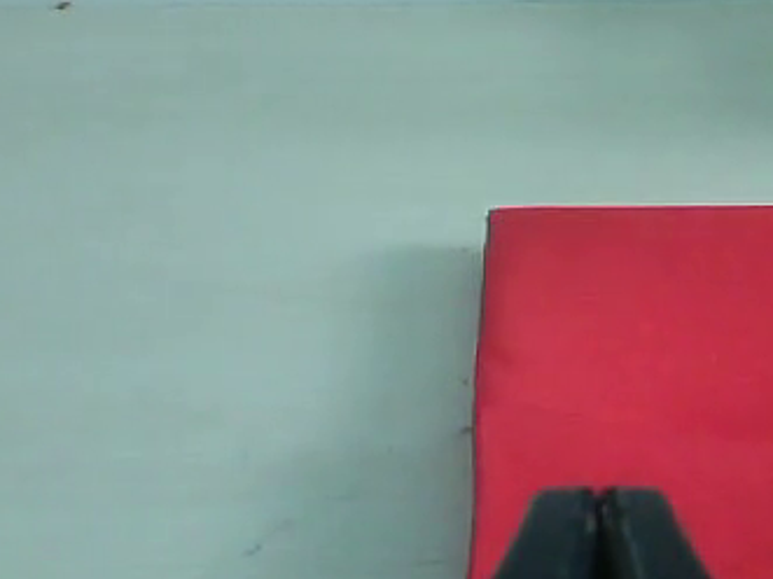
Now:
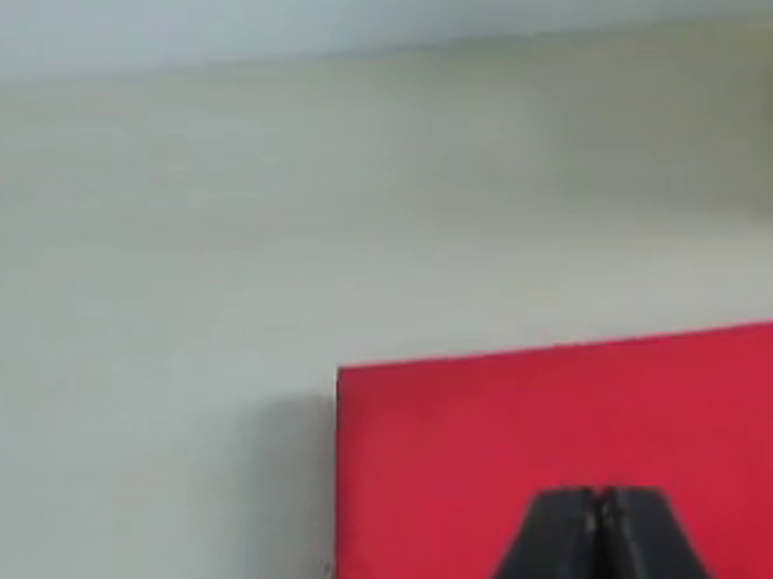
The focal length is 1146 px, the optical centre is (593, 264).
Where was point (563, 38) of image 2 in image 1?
[722, 0]
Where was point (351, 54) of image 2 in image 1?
[514, 3]
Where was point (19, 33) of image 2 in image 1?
out of view
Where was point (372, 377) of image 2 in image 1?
[525, 218]
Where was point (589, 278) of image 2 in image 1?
[741, 176]
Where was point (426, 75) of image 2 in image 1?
[585, 21]
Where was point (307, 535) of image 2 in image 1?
[441, 352]
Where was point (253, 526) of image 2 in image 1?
[389, 340]
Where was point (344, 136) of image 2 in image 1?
[502, 59]
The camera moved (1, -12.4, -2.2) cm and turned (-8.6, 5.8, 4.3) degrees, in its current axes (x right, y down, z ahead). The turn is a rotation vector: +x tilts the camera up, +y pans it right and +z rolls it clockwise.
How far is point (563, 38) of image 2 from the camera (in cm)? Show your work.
Match in image 1: (722, 0)
Lens distortion: small
With the camera's turn undone = (722, 0) rotated by (8.6, -5.8, -4.3) degrees = (581, -192)
Parallax in y = -192 - 38 = -230 px
Pixels from centre = -192 - 264 = -456 px
Depth = (focal length * move down - pixels from centre * move ahead) / parallax = (1146 * (-12.4) - (-456) * (-2.2)) / (-230) = (-14210.4 - 1003.2) / (-230) = -15213.6 / (-230) = 66.1 cm
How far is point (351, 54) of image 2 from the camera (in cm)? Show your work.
Match in image 1: (514, 3)
Lens distortion: small
With the camera's turn undone = (514, 3) rotated by (8.6, -5.8, -4.3) degrees = (362, -179)
Parallax in y = -179 - 54 = -233 px
Pixels from centre = -179 - 264 = -443 px
Depth = (focal length * move down - pixels from centre * move ahead) / parallax = (1146 * (-12.4) - (-443) * (-2.2)) / (-233) = (-14210.4 - 974.6) / (-233) = -15185 / (-233) = 65.2 cm
